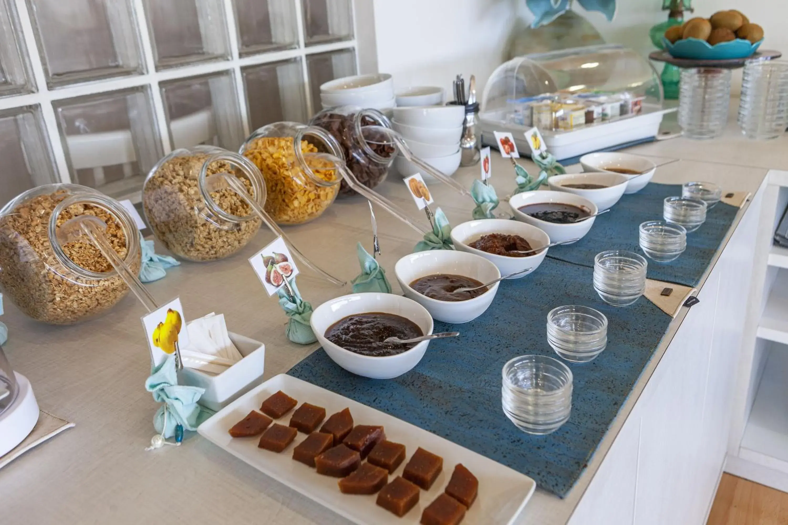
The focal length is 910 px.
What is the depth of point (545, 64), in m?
2.156
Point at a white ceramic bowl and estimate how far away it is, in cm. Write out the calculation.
Pixel: (366, 307)
Opposite edges: (310, 321), (428, 343)
Size in pixels = √((428 − 310)² + (343 − 321)²) = 120 px
Actual size ≈ 16.0 cm
Depth = focal length × actual size ÷ size in pixels = 910 × 16.0 ÷ 120 = 121.3 cm
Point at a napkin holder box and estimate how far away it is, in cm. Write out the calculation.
Pixel: (230, 376)
Opposite edges: (198, 401), (265, 350)
Size in pixels = √((265 − 198)² + (401 − 350)²) = 84 px
Actual size ≈ 10.6 cm
Depth = focal length × actual size ÷ size in pixels = 910 × 10.6 ÷ 84 = 114.8 cm
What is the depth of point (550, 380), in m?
1.141
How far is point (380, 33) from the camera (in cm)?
196.0
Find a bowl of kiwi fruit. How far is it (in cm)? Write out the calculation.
Pixel: (714, 37)
Opposite edges: (664, 42), (763, 33)
Size in pixels = √((763 − 664)² + (42 − 33)²) = 99 px
Actual size ≈ 21.9 cm
Depth = focal length × actual size ÷ size in pixels = 910 × 21.9 ÷ 99 = 201.3 cm
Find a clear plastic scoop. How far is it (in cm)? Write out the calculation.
Pixel: (265, 217)
Opposite edges: (215, 173), (343, 285)
Size in pixels = √((343 − 215)² + (285 − 173)²) = 170 px
Actual size ≈ 26.3 cm
Depth = focal length × actual size ÷ size in pixels = 910 × 26.3 ÷ 170 = 140.8 cm
